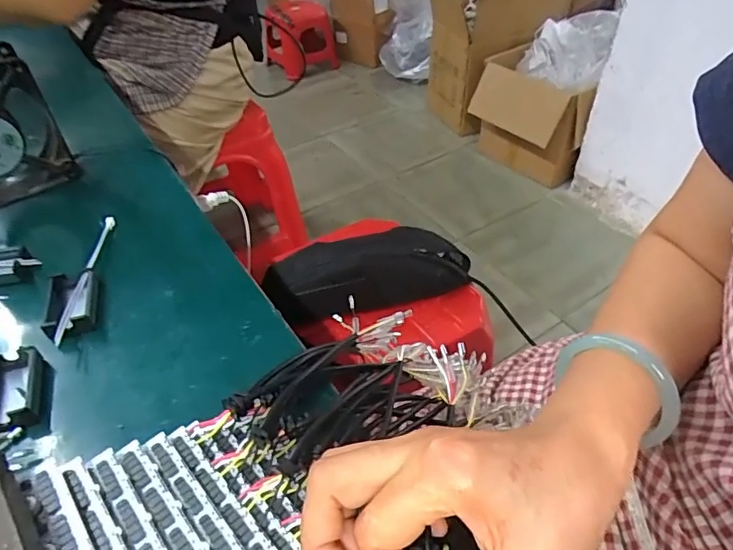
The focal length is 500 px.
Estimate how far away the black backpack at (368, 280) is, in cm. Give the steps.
Endpoints: (265, 293), (464, 253)
True span ≈ 27.3 cm
Apparent span = √((464 − 265)² + (293 − 253)²) = 203 px
Distance from the camera = focal length × true span / apparent span = 500 × 27.3 / 203 = 67.2 cm
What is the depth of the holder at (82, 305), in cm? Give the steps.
Endpoints: (60, 274), (60, 344)
True span ≈ 5.0 cm
Apparent span = 344 − 274 = 70 px
Distance from the camera = focal length × true span / apparent span = 500 × 5.0 / 70 = 35.7 cm
